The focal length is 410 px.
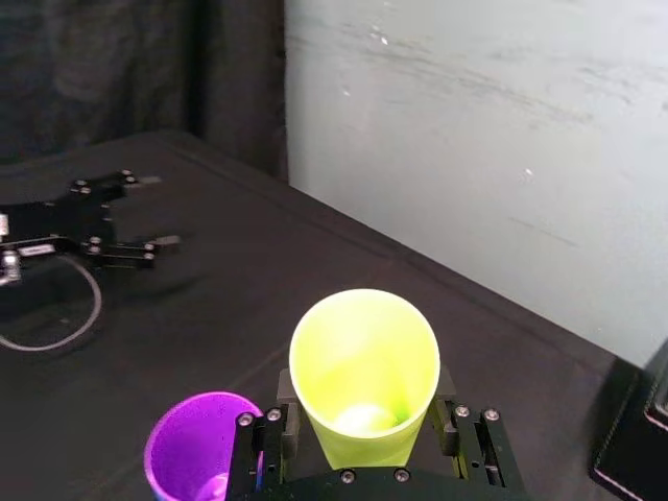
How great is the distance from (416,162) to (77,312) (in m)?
0.612

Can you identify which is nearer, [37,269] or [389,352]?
[389,352]

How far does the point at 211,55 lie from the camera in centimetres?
81.7

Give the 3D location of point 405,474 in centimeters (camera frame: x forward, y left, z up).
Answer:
(12.0, -2.0, -6.4)

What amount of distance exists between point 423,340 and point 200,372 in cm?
26.5

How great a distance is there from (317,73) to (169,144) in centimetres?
34.7

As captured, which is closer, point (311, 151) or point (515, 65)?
point (515, 65)

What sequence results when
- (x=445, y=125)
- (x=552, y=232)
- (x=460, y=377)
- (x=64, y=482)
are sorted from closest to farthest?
1. (x=64, y=482)
2. (x=460, y=377)
3. (x=552, y=232)
4. (x=445, y=125)

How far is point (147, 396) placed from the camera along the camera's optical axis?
34.5cm

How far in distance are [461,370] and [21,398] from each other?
0.382 meters

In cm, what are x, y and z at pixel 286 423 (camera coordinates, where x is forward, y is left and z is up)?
(15.5, 1.9, -6.3)

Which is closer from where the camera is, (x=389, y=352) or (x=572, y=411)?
(x=389, y=352)

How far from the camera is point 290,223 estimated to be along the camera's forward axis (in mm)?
570

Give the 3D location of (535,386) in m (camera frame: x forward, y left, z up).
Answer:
(0.375, -0.182, -0.119)

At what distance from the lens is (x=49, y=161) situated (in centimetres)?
68.0

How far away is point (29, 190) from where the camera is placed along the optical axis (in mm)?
602

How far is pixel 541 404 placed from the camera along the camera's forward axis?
360 millimetres

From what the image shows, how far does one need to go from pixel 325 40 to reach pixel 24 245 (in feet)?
2.280

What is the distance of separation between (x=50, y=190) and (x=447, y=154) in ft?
2.114

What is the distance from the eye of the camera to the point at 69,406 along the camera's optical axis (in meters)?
0.333

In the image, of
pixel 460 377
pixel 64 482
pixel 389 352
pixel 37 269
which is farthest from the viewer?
pixel 37 269

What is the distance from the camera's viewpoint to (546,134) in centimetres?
60.8

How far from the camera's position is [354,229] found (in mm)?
566
